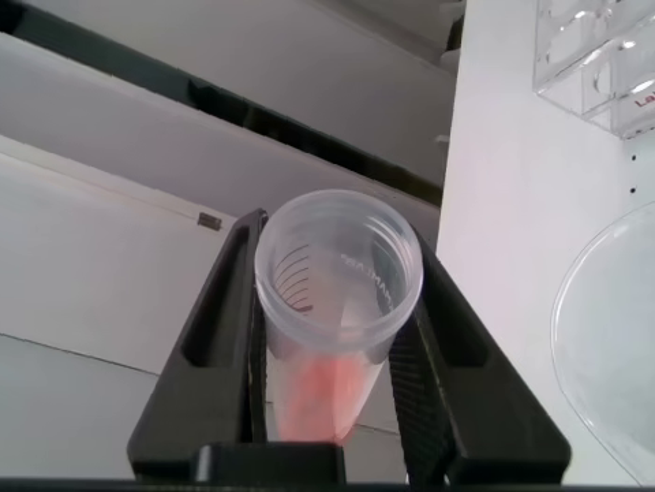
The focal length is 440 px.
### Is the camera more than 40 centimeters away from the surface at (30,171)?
Yes

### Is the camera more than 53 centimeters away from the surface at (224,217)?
Yes

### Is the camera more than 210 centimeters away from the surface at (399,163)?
No

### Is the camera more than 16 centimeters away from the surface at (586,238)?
Yes

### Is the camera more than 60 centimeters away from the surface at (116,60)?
Yes

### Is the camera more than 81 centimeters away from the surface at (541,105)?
No

